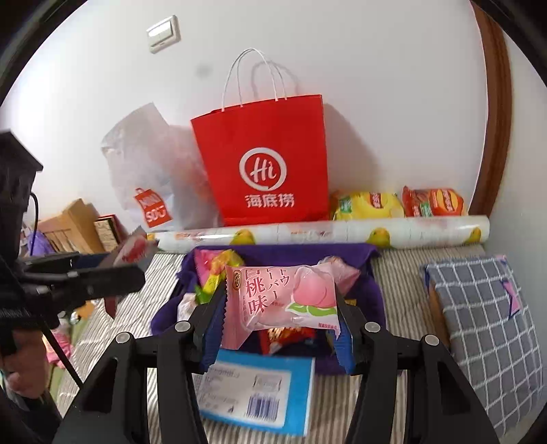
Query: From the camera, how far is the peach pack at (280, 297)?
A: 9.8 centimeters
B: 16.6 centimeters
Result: A
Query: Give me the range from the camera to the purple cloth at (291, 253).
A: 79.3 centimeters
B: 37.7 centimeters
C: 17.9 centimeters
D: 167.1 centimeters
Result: B
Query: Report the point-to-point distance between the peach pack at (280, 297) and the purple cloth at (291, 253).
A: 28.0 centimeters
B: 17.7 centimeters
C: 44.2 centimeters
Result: A
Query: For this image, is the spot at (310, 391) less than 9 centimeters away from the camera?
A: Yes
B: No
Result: B
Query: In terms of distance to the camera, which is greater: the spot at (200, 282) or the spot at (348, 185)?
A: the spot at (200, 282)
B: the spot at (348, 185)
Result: B
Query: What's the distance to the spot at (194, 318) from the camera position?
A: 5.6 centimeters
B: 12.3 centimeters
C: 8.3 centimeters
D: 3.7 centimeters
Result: C
